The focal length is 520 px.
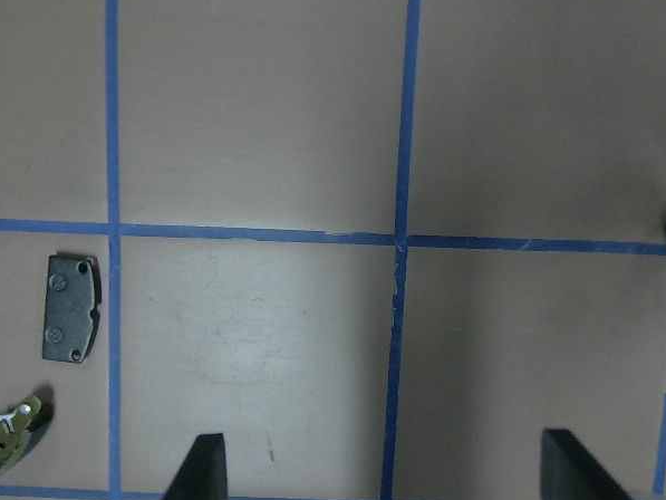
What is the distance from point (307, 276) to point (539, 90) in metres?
0.241

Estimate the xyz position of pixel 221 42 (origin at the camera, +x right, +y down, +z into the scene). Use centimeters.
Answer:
(-8.9, -16.5, 41.7)

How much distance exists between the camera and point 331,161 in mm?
425

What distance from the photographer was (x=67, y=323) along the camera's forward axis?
43.5cm

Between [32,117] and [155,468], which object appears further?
[155,468]

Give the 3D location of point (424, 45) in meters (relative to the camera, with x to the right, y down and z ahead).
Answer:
(0.073, -0.163, 0.413)

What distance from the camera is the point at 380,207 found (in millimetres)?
428

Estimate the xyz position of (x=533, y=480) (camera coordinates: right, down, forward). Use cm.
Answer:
(17.7, 20.4, 45.2)

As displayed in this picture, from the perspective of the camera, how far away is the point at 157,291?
1.445ft

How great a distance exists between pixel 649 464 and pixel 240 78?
1.583ft

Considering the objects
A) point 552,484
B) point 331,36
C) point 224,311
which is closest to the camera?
point 552,484

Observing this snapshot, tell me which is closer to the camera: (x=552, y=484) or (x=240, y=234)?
(x=552, y=484)

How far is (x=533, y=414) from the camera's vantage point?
0.445 meters

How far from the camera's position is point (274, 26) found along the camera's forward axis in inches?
16.32

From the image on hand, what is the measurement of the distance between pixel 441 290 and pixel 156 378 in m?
0.256

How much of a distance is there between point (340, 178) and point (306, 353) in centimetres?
15.2

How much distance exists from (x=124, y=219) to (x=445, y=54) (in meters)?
0.295

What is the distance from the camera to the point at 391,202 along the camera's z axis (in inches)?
16.82

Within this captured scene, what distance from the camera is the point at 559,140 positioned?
419 millimetres

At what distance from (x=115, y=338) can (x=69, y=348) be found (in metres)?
0.037

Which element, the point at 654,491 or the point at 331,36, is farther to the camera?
the point at 654,491

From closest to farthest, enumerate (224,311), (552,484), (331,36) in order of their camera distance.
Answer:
(552,484) → (331,36) → (224,311)

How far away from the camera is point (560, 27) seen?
409mm
